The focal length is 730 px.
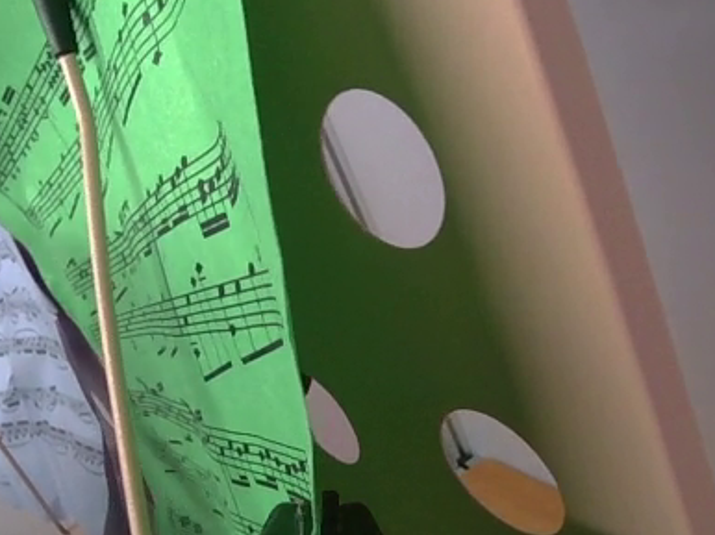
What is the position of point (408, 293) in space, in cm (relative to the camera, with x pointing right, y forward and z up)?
(0.6, 9.4, -0.3)

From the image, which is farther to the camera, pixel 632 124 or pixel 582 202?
pixel 632 124

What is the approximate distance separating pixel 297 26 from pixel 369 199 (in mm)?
844

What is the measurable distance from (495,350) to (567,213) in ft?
0.075

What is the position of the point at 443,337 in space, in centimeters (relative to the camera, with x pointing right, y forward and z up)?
(1.1, 9.3, -0.9)

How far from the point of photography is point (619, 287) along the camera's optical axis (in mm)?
70

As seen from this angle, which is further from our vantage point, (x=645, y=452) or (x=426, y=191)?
(x=426, y=191)

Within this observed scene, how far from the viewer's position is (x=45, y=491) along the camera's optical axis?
36.8 centimetres

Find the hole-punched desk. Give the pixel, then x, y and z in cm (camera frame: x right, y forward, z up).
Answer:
(543, 213), at (1.8, 7.2, 0.5)

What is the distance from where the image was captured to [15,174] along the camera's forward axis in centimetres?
18.7

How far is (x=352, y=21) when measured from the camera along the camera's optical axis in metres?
0.081

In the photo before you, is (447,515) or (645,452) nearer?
(645,452)

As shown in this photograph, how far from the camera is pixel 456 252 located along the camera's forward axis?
84 millimetres

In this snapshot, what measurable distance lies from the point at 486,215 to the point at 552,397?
0.022 metres

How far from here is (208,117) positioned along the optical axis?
0.099m

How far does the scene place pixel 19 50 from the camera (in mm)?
147

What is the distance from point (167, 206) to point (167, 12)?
34mm

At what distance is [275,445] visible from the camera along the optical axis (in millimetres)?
111
